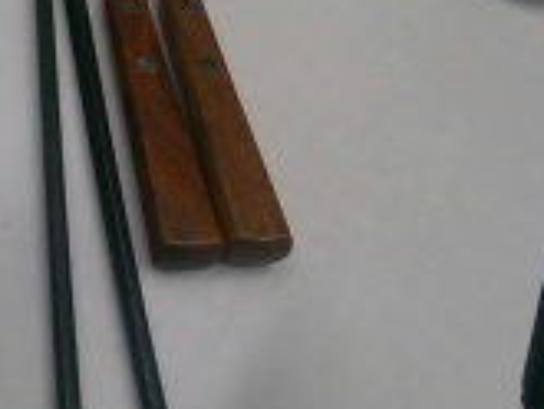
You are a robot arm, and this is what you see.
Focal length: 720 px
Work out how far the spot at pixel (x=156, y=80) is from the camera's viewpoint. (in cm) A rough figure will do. I'd estimate 19 cm.
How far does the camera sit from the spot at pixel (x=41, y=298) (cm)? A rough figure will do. The spot at pixel (x=41, y=298) sits about 15 cm away.
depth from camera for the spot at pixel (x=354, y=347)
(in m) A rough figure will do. 0.17 m.
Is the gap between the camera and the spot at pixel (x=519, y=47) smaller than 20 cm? No.
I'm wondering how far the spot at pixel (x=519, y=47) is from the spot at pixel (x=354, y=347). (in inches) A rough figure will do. Roughly 6 in in a straight line.
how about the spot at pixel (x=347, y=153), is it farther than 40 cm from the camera No.
